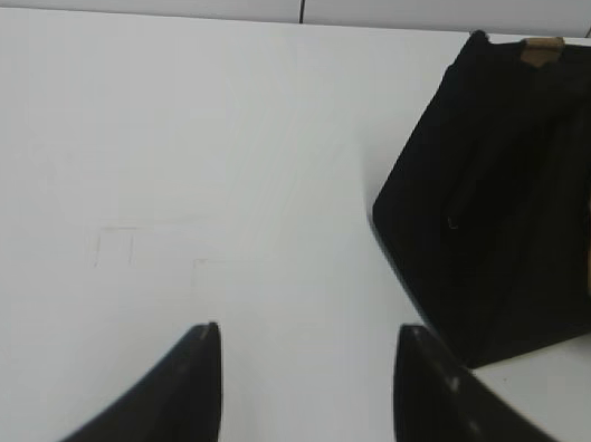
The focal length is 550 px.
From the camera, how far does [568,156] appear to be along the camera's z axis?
0.277 meters

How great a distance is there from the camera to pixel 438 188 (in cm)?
36.3

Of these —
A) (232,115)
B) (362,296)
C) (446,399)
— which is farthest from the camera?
(232,115)

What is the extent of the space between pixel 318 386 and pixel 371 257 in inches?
4.71

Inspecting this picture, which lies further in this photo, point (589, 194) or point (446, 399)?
point (589, 194)

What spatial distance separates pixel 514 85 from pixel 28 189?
388 mm

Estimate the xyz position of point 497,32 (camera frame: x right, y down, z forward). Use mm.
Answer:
(255, -237, 692)

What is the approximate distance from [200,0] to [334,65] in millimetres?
192

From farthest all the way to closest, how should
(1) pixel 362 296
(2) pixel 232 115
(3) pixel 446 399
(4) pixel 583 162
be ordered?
(2) pixel 232 115
(1) pixel 362 296
(4) pixel 583 162
(3) pixel 446 399

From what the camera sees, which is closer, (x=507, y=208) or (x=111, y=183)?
(x=507, y=208)

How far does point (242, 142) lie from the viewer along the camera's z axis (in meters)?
0.527

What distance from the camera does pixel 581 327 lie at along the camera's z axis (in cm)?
37.3

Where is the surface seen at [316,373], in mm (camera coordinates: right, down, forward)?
(14, 101, 365)

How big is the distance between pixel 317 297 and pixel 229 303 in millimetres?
65

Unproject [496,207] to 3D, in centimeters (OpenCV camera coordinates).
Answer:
(11.6, -0.8, 31.6)

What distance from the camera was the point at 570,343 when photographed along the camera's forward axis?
393 mm

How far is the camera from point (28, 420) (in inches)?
13.21

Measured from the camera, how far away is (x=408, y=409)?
10.7 cm

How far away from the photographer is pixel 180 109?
55.7 cm

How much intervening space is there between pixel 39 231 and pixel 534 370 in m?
0.382

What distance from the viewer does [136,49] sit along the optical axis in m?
0.632

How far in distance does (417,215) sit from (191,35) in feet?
1.331
